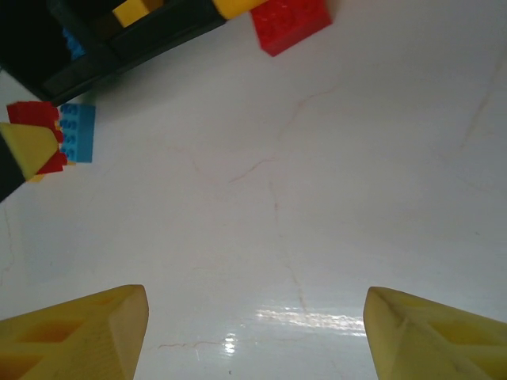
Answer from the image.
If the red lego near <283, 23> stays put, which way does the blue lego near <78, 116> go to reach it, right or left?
right
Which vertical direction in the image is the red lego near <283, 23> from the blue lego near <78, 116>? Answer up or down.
up
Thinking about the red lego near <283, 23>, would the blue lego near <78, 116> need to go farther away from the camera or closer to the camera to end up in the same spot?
closer
